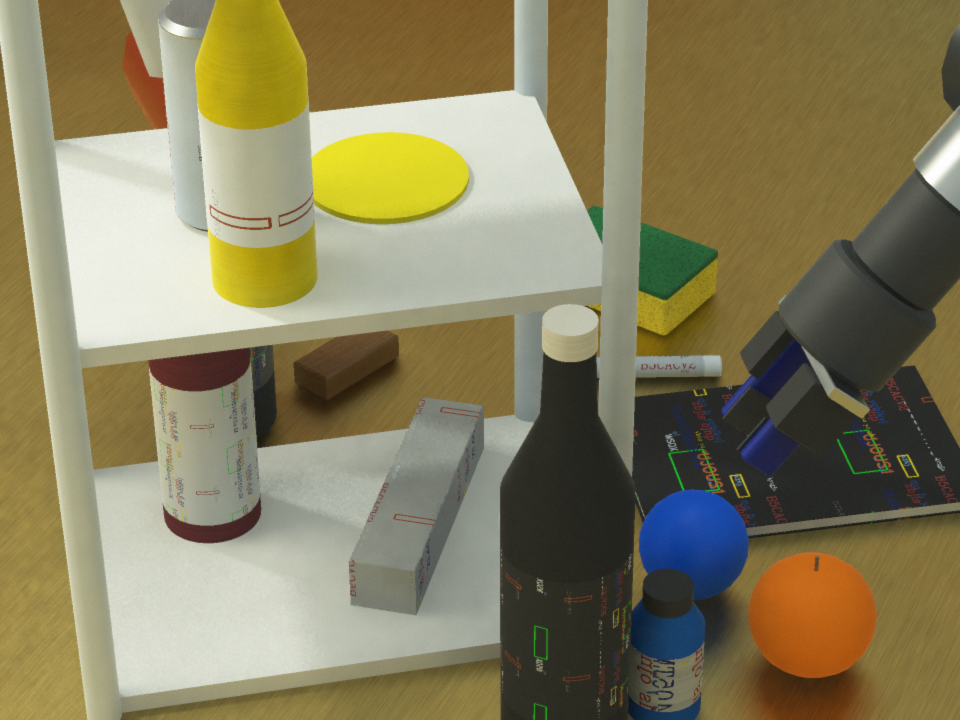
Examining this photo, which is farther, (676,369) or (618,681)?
(676,369)

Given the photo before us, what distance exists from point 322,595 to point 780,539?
0.305 m

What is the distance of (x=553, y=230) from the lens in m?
1.519

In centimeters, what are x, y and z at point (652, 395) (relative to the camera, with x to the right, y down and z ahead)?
(12.1, 2.5, 182.4)

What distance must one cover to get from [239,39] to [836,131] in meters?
0.879

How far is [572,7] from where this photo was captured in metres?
2.321

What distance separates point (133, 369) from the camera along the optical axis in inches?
73.70

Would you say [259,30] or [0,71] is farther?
[0,71]

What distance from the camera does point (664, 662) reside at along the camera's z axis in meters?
1.532

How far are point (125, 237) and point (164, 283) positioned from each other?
5.6cm

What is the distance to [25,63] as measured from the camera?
130.7 centimetres

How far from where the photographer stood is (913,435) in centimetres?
178.4

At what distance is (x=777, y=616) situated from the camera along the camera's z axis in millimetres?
1564

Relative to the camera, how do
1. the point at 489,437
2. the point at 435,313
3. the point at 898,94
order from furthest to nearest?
1. the point at 898,94
2. the point at 489,437
3. the point at 435,313

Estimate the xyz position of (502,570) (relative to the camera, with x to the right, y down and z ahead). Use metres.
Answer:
(0.013, 0.119, 1.475)

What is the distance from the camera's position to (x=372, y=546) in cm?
162.9

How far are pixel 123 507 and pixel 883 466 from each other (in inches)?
20.08
